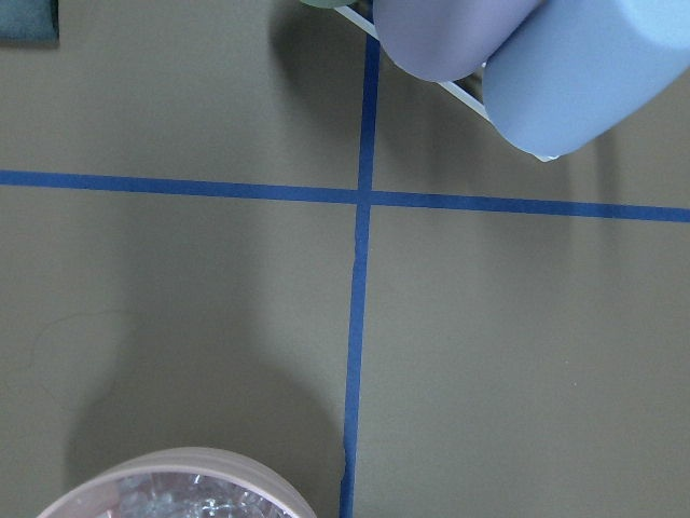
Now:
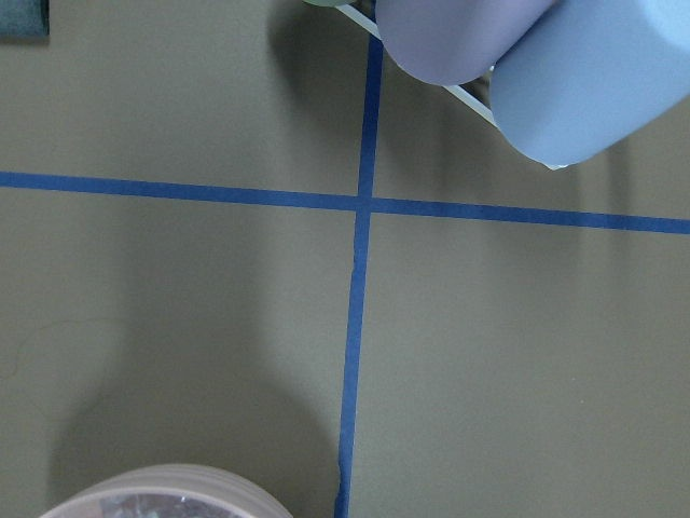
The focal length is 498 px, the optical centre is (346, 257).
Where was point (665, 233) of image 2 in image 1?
[653, 221]
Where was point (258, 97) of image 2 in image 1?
[260, 96]
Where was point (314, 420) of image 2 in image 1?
[319, 405]
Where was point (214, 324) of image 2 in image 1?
[221, 314]
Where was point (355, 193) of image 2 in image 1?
[355, 187]
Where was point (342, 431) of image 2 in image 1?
[346, 415]
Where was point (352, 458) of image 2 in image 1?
[356, 441]
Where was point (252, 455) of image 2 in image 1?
[260, 440]
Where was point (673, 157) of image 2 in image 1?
[659, 147]
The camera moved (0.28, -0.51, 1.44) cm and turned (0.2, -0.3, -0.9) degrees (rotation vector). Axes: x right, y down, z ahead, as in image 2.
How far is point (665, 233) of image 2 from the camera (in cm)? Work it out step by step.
Same point in image 1: (653, 221)
Lens distortion: small
With the camera's turn undone = (653, 221) rotated by (-0.2, 0.3, 0.9) degrees = (657, 227)
Shift in x = 657 - 665 = -8 px, too small to triangulate
Depth by eye: about 34.5 cm
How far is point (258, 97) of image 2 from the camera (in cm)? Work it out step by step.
Same point in image 1: (260, 96)
Lens distortion: small
With the camera's turn undone = (260, 96) rotated by (-0.2, 0.3, 0.9) degrees = (265, 97)
Shift in x = 265 - 258 = 7 px, too small to triangulate
Depth by eye: about 33.4 cm
